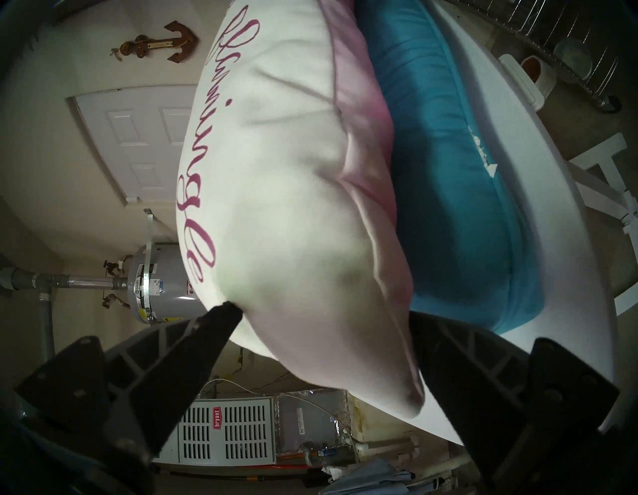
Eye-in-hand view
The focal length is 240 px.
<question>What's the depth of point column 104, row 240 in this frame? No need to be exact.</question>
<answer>about 6 feet</answer>
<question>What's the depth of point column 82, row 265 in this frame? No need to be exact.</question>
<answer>about 7 feet</answer>
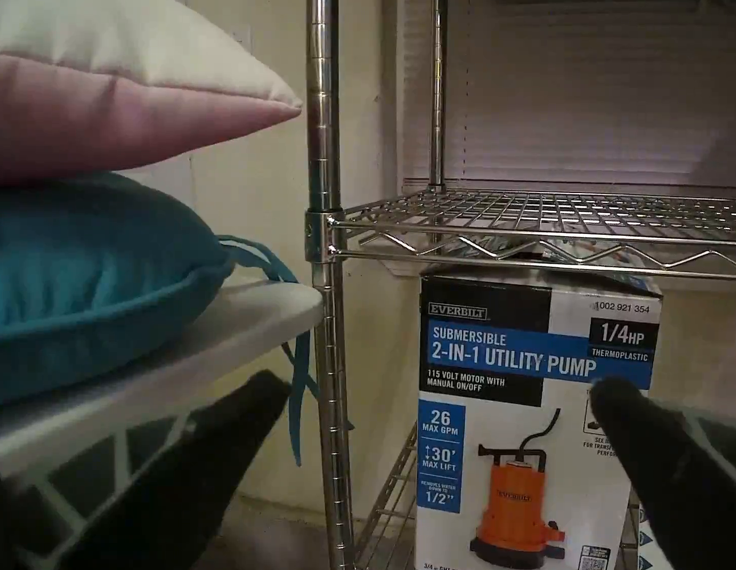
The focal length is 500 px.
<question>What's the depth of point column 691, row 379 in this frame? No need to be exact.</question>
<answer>about 3 feet</answer>
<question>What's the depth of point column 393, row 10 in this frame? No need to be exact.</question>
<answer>about 3 feet</answer>
